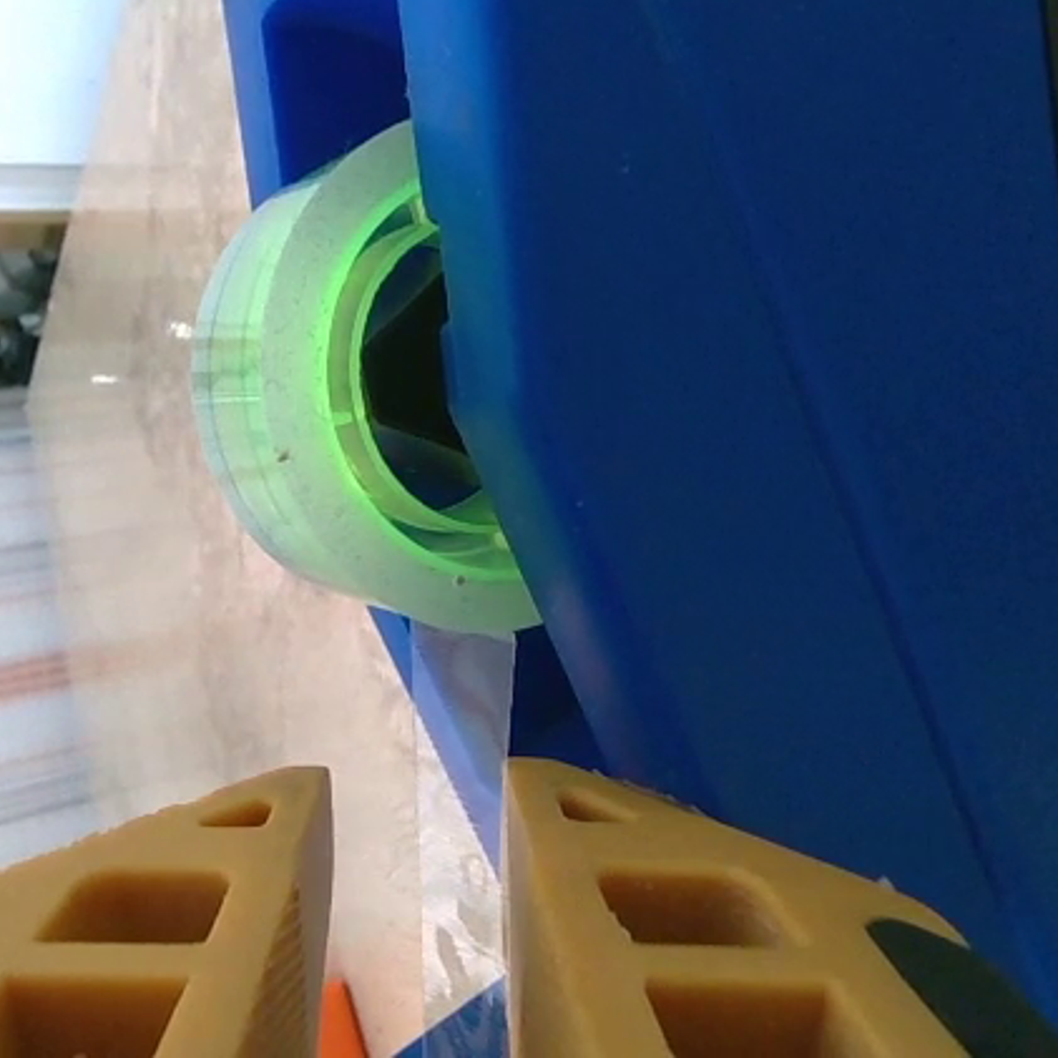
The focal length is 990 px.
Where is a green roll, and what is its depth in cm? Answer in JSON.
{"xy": [335, 393], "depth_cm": 7.8}
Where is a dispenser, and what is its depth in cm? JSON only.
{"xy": [800, 355], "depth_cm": 7.9}
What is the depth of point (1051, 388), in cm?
9.0
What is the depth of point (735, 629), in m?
0.076
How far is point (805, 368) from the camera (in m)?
0.079
